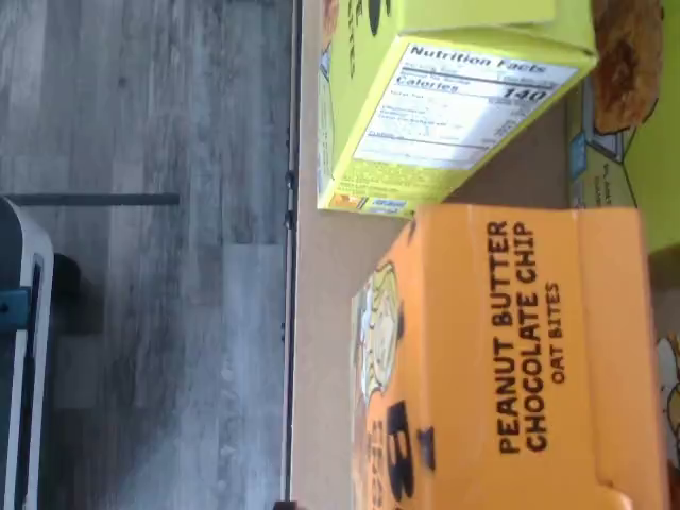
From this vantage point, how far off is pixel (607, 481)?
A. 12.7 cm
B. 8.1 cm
A.
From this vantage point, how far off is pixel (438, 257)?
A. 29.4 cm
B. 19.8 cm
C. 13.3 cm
C.
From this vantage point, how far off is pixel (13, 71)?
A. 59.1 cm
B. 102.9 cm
B.
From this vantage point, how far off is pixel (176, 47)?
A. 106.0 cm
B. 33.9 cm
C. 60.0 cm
A.
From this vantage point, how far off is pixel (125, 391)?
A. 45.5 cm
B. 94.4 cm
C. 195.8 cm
B.
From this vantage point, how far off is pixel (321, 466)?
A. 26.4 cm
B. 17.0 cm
A.
